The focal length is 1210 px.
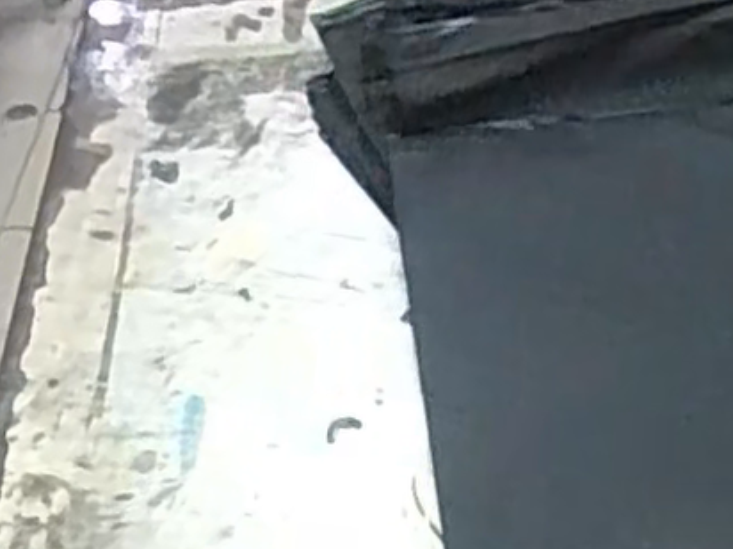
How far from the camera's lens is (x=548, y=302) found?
0.689 meters

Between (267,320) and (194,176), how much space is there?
137mm

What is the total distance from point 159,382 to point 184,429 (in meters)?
0.040

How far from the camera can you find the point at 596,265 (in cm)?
70.3

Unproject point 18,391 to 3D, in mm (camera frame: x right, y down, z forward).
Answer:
(-196, 66, 685)

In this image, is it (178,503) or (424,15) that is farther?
(424,15)

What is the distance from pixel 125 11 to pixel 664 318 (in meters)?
0.490

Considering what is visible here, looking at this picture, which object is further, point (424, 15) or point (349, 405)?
point (424, 15)

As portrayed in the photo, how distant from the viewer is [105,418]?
670mm

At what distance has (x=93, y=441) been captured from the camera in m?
0.659

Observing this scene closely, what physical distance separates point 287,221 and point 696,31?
0.965 ft

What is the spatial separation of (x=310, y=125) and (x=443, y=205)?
124mm

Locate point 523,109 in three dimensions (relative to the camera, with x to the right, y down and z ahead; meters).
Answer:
(0.100, -0.105, 0.782)

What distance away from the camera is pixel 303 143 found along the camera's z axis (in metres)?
0.817

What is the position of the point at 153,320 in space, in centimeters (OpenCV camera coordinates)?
(-12.6, 2.8, 72.1)

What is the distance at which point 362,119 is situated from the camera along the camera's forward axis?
80.5 centimetres

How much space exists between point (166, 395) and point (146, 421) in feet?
0.070

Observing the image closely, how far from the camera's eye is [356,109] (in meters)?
0.811

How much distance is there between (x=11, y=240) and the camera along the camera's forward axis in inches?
74.54

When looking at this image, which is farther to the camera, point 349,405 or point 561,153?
point 561,153

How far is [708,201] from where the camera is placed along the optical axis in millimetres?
728
